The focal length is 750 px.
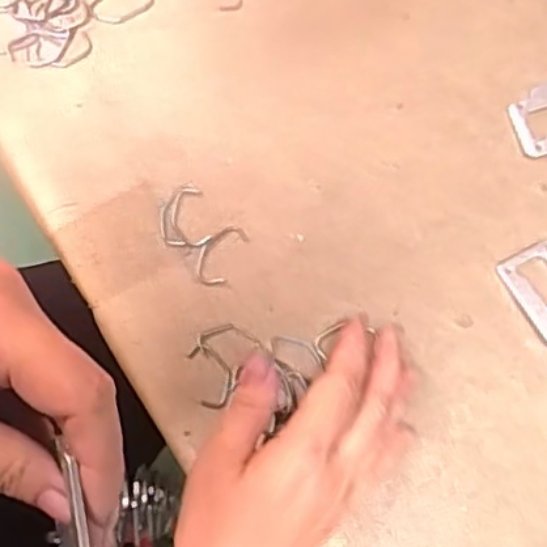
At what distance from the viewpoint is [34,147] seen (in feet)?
1.295

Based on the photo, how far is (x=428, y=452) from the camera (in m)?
0.382

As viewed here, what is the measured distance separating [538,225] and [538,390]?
0.285 feet

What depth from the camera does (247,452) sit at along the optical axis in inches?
12.51

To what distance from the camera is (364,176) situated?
414mm

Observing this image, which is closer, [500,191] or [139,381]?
[139,381]

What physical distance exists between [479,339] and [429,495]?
8.3 cm

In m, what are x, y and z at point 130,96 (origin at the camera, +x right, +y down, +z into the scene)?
(-0.079, -0.097, 0.409)

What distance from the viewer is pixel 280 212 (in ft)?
1.323

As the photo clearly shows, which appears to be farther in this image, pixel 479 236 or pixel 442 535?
pixel 479 236

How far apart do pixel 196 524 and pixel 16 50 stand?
270mm

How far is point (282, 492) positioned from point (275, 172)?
0.575ft

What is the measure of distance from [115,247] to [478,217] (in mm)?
192

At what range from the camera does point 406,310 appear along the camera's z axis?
0.398 meters

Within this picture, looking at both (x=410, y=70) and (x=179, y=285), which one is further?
(x=410, y=70)

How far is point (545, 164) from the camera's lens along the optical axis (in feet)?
1.398

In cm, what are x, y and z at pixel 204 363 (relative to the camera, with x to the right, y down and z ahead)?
(-3.5, 4.6, 37.8)

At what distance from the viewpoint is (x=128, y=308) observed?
0.377 meters

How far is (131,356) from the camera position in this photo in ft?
1.237

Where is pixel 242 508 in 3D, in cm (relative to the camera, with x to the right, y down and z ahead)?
(-1.3, 9.8, 30.8)

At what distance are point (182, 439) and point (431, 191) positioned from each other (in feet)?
0.611
